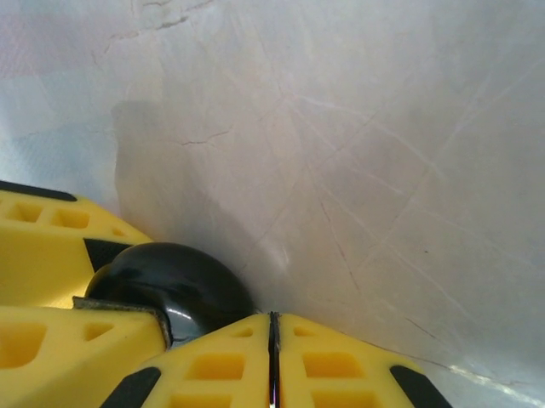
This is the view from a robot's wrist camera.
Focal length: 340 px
**Question:** The spot at [385, 155] or the spot at [175, 308]: which one is farther away from the camera?
**Answer:** The spot at [175, 308]

**Question:** From where this photo was taken, how far away is the spot at [358, 246]?
**Answer:** 72 mm

**Question:** Estimate the camera's range to the spot at [286, 45].
**Answer:** 62 mm

**Question:** What's the camera's distance to the spot at [103, 370]?
**Answer:** 68 mm

